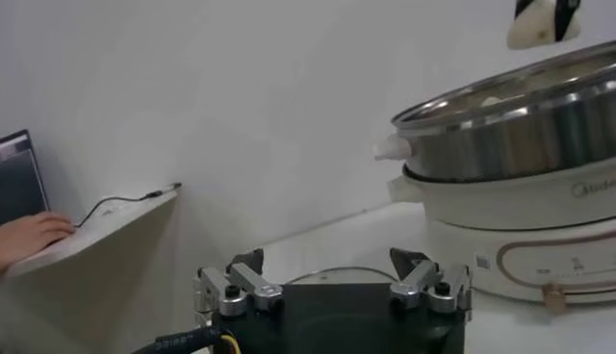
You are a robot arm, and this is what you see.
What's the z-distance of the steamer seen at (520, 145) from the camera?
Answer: About 27.0 cm
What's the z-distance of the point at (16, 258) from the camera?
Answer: About 48.6 cm
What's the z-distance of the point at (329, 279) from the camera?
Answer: About 52.2 cm
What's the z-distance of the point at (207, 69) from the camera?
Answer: About 72.8 cm
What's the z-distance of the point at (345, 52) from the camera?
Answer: About 69.4 cm
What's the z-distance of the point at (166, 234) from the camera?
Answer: About 82.0 cm
